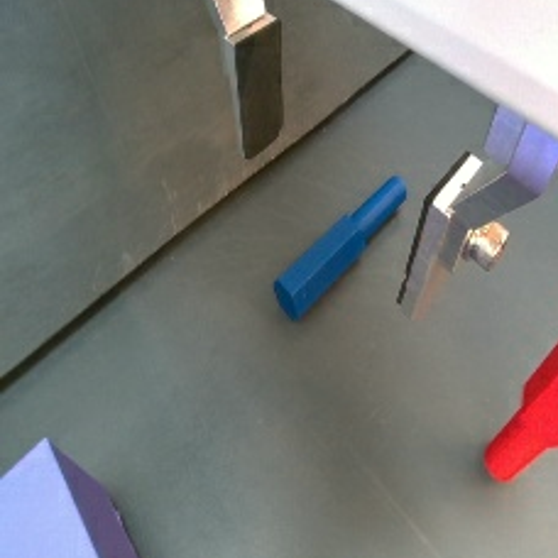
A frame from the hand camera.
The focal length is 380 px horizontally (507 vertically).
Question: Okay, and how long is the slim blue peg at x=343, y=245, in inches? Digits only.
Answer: 3.9

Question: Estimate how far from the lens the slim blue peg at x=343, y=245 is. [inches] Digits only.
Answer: 8.7

